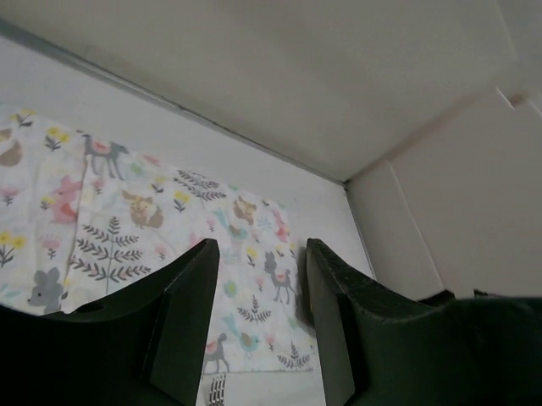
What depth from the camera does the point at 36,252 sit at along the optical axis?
0.379 m

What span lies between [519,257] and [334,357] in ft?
2.755

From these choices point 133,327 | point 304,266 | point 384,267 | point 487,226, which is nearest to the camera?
point 133,327

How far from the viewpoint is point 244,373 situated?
49.3 cm

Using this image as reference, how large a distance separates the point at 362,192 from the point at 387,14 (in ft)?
1.843

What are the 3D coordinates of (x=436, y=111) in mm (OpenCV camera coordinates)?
(443, -262, 893)

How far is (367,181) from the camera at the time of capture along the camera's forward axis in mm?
1070

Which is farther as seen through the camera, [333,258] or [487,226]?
[487,226]

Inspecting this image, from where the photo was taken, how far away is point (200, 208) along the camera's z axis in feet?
1.929

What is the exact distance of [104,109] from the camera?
548 millimetres

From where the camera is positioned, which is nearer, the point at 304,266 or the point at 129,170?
the point at 129,170

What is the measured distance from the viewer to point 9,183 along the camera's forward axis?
39.3 cm

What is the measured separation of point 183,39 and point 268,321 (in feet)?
1.696

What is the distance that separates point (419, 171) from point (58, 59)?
88.6 cm

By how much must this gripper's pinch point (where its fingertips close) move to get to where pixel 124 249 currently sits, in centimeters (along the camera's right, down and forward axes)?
(-19.7, 4.2, 30.2)

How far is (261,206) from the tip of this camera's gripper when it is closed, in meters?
0.566

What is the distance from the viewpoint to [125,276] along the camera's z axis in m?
0.438

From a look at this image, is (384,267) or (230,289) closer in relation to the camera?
(230,289)

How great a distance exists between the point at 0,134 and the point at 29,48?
18.0 centimetres

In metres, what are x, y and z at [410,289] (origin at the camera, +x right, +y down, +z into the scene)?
(0.370, 0.222, 0.891)

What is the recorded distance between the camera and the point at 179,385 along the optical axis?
0.091m

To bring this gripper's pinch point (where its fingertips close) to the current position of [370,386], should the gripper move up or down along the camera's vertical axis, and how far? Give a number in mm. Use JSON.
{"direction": "down", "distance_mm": 18}

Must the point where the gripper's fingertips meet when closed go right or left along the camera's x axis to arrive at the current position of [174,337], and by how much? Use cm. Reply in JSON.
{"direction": "left", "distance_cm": 2.0}

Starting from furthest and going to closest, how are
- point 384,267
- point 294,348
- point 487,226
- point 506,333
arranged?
1. point 384,267
2. point 487,226
3. point 294,348
4. point 506,333

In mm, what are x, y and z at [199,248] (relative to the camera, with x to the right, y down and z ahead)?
(-29, 16, 128)

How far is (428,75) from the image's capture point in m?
0.772

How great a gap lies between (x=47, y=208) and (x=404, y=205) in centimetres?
86.1
